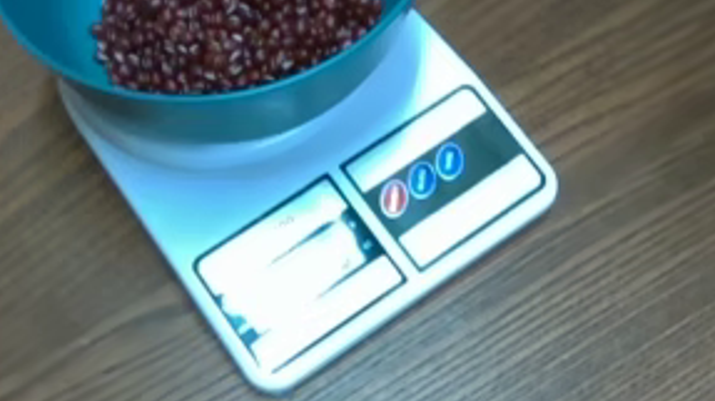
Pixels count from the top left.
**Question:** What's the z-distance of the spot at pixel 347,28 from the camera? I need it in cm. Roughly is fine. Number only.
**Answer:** 33

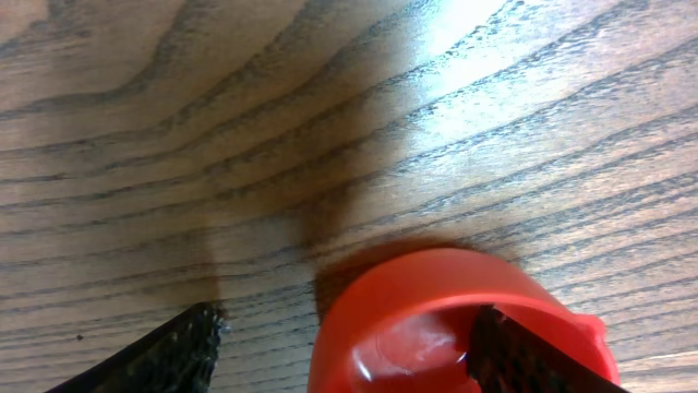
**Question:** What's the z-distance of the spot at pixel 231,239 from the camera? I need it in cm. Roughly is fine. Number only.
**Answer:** 9

